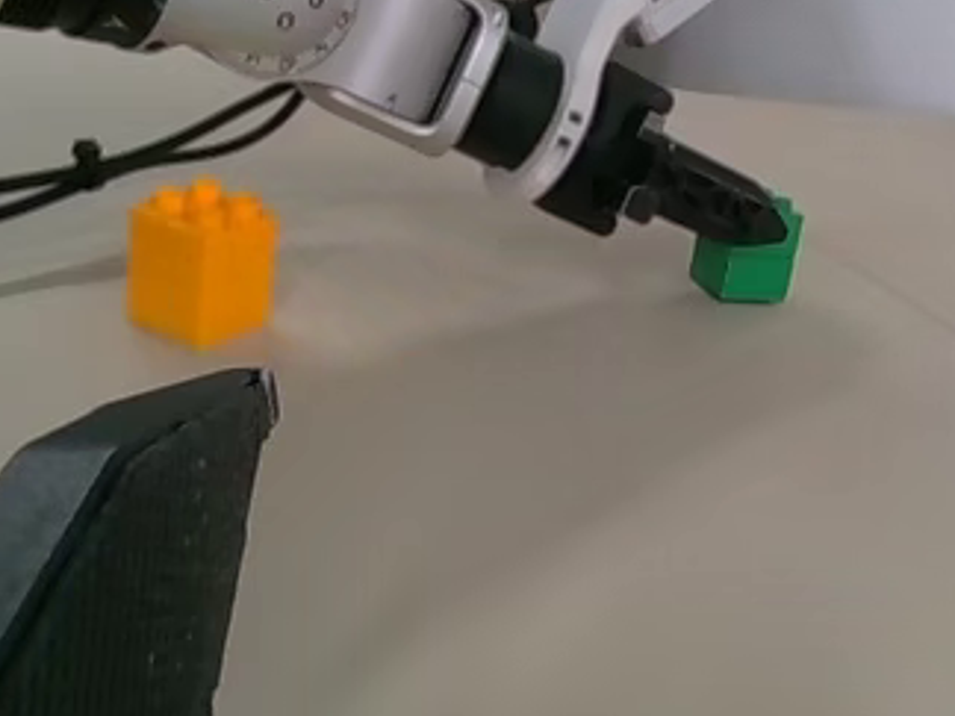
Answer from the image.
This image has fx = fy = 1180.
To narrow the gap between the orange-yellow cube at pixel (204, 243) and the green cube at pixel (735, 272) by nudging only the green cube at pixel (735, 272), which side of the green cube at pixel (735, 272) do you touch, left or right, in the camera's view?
right
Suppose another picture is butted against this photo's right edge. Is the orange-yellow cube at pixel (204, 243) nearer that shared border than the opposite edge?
no
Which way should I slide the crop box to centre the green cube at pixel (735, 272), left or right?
right
